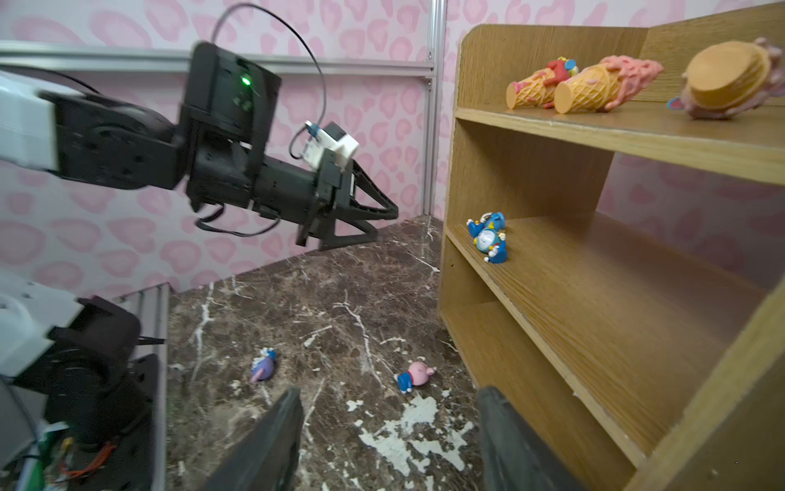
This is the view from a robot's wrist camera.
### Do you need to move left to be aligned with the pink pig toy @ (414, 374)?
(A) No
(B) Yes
(A) No

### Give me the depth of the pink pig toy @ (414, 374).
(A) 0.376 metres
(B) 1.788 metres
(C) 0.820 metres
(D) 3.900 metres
(A) 0.376 metres

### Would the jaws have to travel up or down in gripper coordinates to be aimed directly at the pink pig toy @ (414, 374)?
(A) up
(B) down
(B) down

